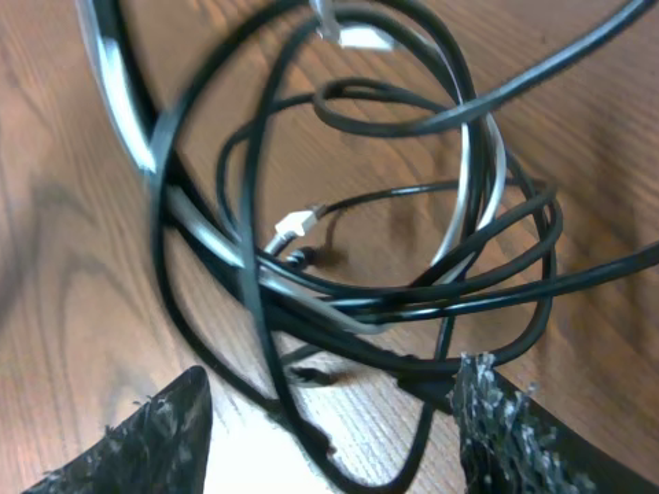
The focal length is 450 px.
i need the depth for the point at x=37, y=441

300 millimeters

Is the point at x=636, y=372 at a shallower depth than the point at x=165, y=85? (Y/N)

Y

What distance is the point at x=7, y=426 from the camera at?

315 millimeters

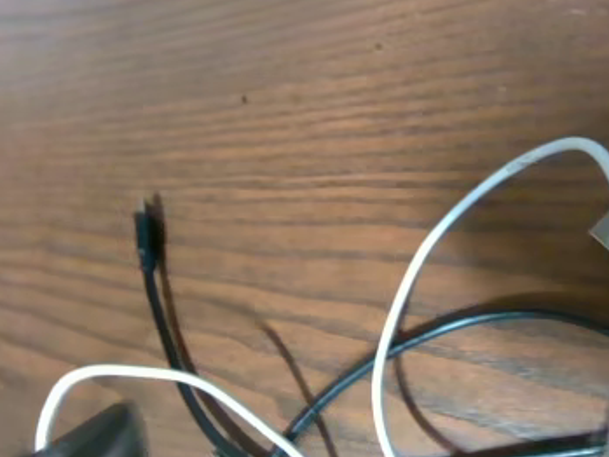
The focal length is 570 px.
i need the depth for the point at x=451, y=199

185 millimeters

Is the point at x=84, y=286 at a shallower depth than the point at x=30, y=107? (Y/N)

Y

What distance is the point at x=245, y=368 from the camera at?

216 millimeters

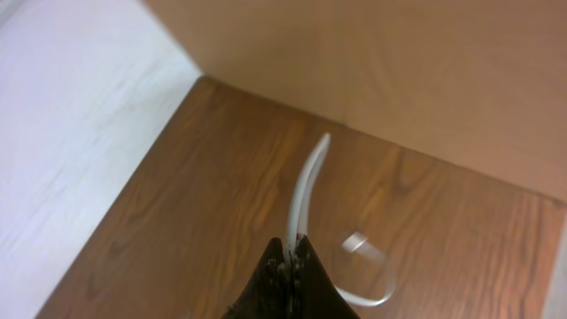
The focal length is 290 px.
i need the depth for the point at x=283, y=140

630 millimeters

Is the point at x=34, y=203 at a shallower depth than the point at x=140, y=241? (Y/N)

Y

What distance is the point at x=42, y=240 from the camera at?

565 millimeters

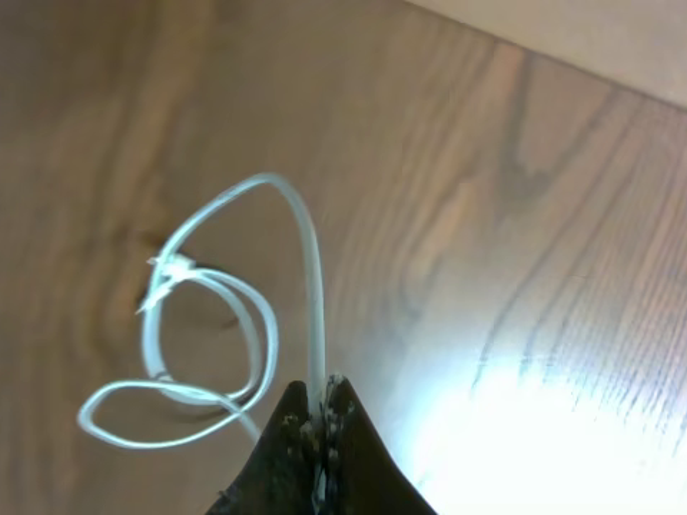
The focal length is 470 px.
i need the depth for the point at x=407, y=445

318 millimeters

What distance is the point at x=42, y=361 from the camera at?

293 millimeters

